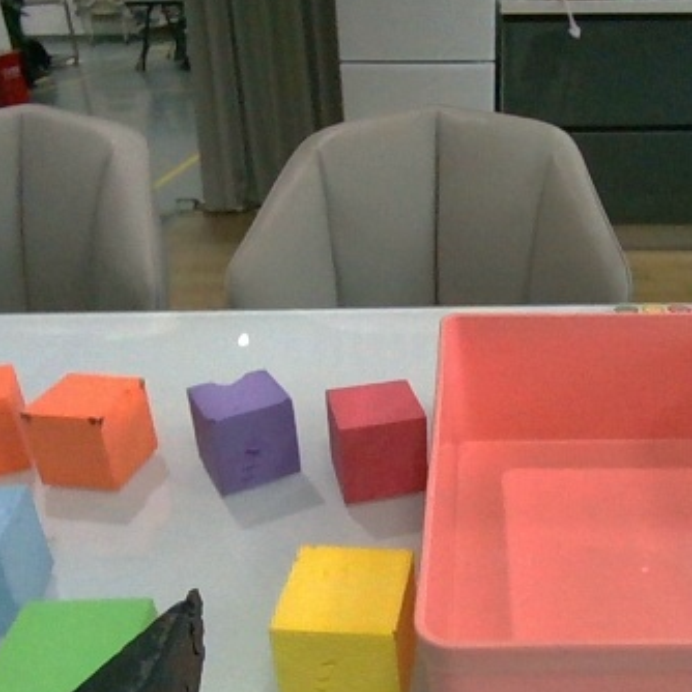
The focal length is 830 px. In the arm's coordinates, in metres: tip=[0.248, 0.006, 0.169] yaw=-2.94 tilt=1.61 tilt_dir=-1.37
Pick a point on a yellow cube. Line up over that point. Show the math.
Yellow cube: at (344, 630)
Where the gripper would land: below the picture
Error right in the picture ≈ -0.061 m
Error up in the picture ≈ 0.211 m
Picture right, in the arm's axes = (cos(yaw), sin(yaw)) = (cos(-2.94), sin(-2.94)) = (-0.980, -0.200)
Picture up, in the arm's axes = (-sin(yaw), cos(yaw)) = (0.200, -0.980)
Move = error right × picture right + error up × picture up = -0.061 × (-0.980, -0.200) + 0.211 × (0.200, -0.980) = (0.102, -0.195) m
New position = tip + move = (0.248, 0.006) + (0.102, -0.195) = (0.350, -0.189) m
Length of the move = √(0.102² + (-0.195)²) = 0.220 m
Lined up before moving (within 0.02 m)? 0.220 ≥ 0.02, so no
